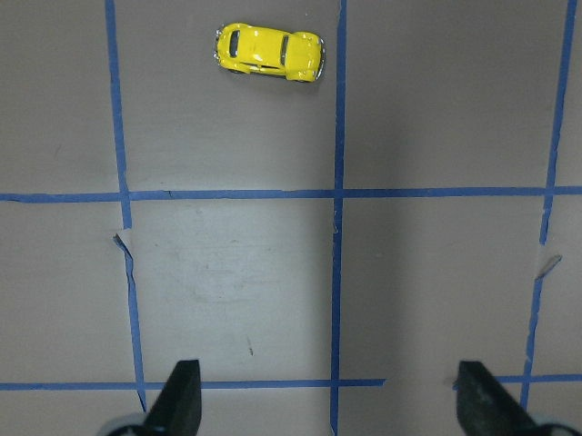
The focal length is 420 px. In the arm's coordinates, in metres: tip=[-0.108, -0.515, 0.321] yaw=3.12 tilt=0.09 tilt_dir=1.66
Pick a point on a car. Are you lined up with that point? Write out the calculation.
Car: pixel (247, 49)
Going straight down, the gripper lands at: (301, 214)
Offset right in the picture ≈ -0.054 m
Offset up in the picture ≈ 0.173 m
Picture right, in the arm's axes = (cos(yaw), sin(yaw)) = (cos(3.12), sin(3.12)) = (-1.000, 0.022)
Picture up, in the arm's axes = (-sin(yaw), cos(yaw)) = (-0.022, -1.000)
Move = offset right × picture right + offset up × picture up = -0.054 × (-1.000, 0.022) + 0.173 × (-0.022, -1.000) = (0.050, -0.174) m
Goal = tip + move = (-0.108, -0.515) + (0.050, -0.174) = (-0.058, -0.689) m
Length of the move = √(0.050² + (-0.174)²) = 0.181 m
Lined up (within 0.02 m)? 0.181 ≥ 0.02, so no
